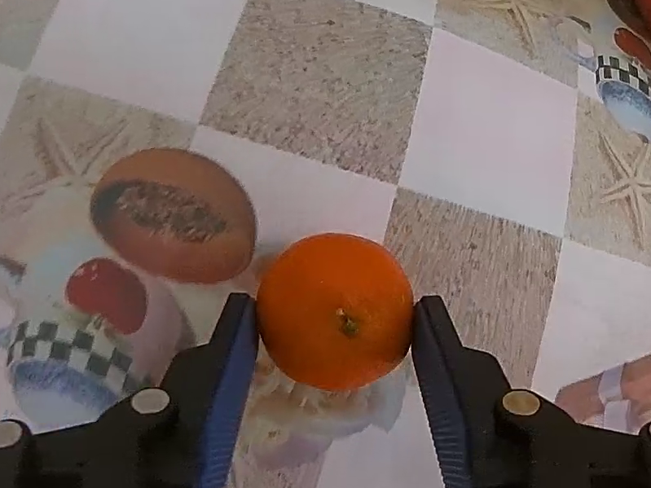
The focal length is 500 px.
<question>gripper aperture needed for the orange at (x=336, y=301)? Measure in cm. Tell me briefly.</question>
<answer>Close to 3.6 cm.</answer>
<question>the depth at the orange at (x=336, y=301)? Measure in cm. Answer in a sentence.</question>
<answer>I'd say 10.8 cm.</answer>
